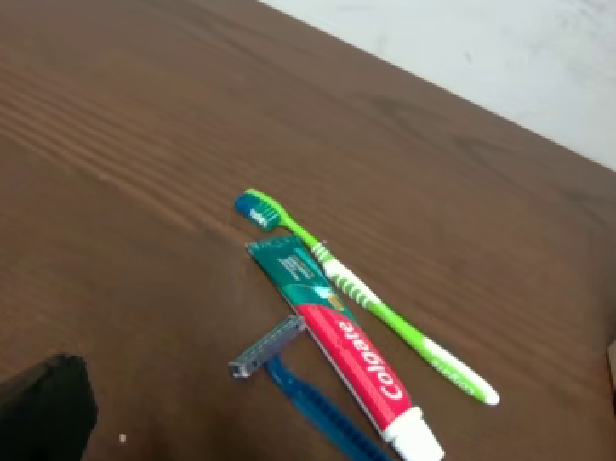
### With 40 cm more along my pointing direction, would I still be short of the toothbrush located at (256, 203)?
No.

### Operator check: the toothbrush left or right of TCP?
Left.

